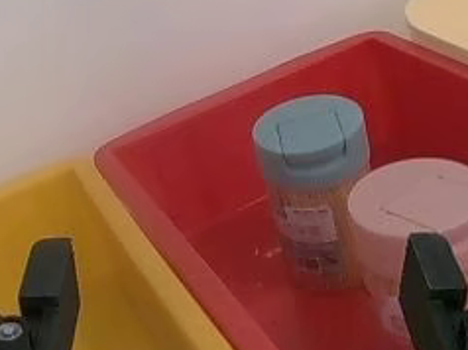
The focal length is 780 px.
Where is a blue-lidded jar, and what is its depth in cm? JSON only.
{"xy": [313, 148], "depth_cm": 32.3}
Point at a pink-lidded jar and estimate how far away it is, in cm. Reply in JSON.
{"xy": [409, 197], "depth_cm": 27.7}
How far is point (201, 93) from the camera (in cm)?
48.9
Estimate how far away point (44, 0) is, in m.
0.43
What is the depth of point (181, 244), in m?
0.31
